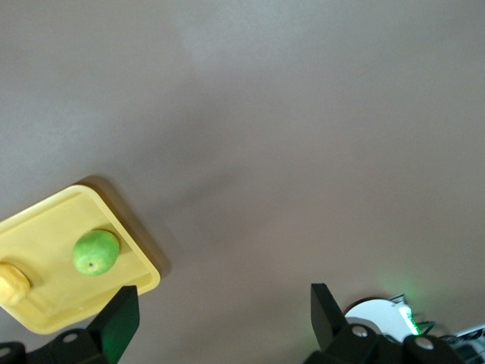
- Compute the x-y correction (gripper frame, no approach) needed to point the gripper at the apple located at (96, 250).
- 9.9 inches to the left / 4.0 inches down
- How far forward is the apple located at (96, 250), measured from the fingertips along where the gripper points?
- 13.9 inches
